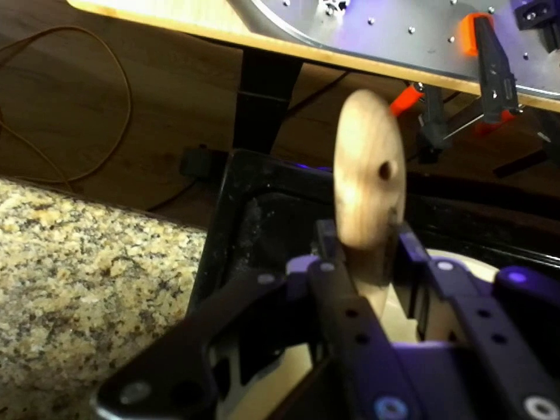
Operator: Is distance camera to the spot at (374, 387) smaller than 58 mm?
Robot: no
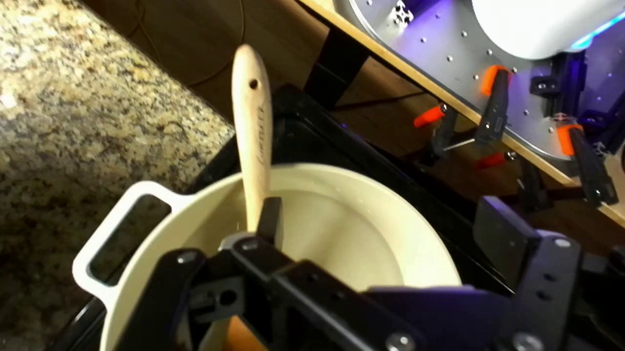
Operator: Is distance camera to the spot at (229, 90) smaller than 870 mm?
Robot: no
